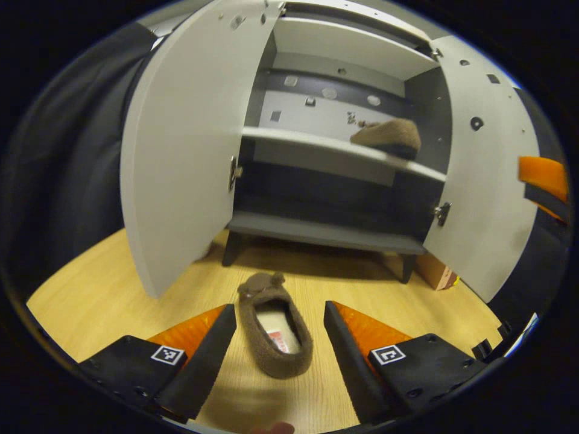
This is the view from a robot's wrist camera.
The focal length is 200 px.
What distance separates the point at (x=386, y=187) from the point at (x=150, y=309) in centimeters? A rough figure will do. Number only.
78
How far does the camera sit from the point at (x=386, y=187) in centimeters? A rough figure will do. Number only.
62
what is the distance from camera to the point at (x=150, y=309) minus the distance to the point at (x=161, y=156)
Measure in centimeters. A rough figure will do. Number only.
11
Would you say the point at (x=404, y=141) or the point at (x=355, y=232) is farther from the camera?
point at (x=355, y=232)
